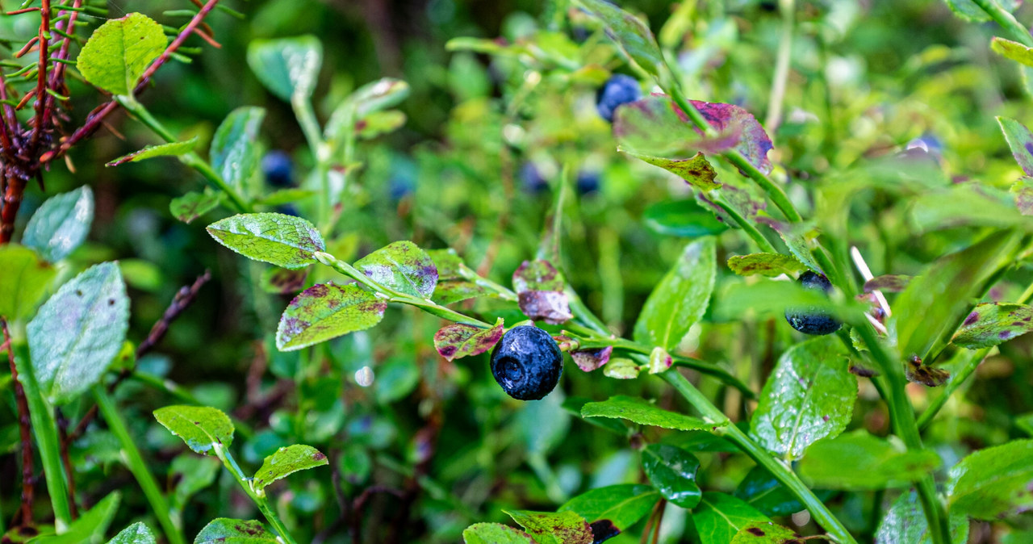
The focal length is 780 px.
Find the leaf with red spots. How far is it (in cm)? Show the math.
Location: (328, 315)
Opposite edges: (276, 330), (382, 299)
Size in the image = sqrt((382 - 276)**2 + (330 - 299)**2) = 110 px
Real size ~ 1.2 cm
Distance from the camera = focal length * real size / size in the image = 780 * 1.2 / 110 = 8.5 cm
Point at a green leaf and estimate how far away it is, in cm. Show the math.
Location: (863, 463)
Opposite edges: (796, 466), (941, 462)
Size in the image = sqrt((941 - 796)**2 + (466 - 462)**2) = 145 px
Real size ~ 1.2 cm
Distance from the camera = focal length * real size / size in the image = 780 * 1.2 / 145 = 6.5 cm
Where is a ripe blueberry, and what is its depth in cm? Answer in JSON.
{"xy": [527, 363], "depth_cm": 8.8}
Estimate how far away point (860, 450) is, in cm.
6.7
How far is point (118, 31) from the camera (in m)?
0.088
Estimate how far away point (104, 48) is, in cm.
8.8
